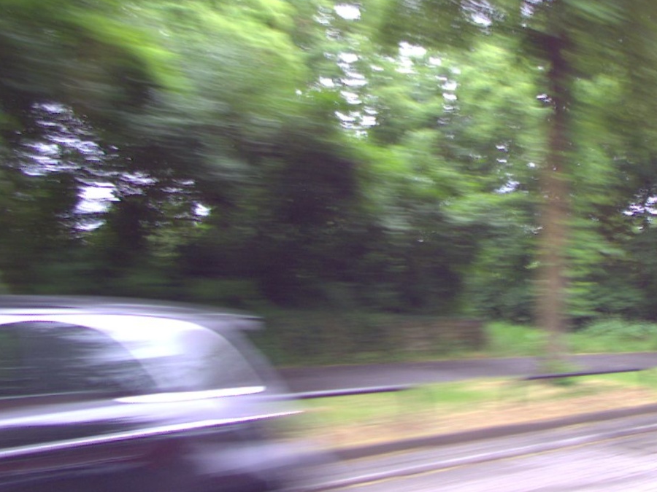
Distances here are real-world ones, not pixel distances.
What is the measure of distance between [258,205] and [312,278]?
1853 millimetres

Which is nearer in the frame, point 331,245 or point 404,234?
point 331,245

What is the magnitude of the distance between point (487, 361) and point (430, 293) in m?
3.07

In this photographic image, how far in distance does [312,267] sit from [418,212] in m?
2.55

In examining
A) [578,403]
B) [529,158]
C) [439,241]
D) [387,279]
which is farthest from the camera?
[387,279]

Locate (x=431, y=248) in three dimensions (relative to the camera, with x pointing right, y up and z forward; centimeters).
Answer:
(238, -6, 1643)

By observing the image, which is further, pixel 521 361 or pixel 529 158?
pixel 521 361

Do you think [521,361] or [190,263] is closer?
[521,361]

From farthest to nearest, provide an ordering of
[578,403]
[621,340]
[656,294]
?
[656,294]
[621,340]
[578,403]

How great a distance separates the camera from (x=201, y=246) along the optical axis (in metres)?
15.3

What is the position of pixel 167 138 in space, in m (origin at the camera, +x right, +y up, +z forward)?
(-2.31, 1.50, 11.03)

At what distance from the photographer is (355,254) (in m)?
16.5

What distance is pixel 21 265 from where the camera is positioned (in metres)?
12.6

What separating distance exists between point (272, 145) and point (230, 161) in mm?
2308

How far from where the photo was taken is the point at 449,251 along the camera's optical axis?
53.2 feet

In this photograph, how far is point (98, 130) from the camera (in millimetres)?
12996

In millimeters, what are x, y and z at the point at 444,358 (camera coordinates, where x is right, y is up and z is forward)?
(2357, -2206, 14506)

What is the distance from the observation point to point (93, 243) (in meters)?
13.8

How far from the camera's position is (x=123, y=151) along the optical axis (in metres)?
13.1

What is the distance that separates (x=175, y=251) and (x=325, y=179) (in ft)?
9.90

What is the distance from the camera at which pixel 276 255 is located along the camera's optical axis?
1477 centimetres

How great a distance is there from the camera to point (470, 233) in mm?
16301

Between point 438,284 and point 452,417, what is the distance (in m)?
9.48
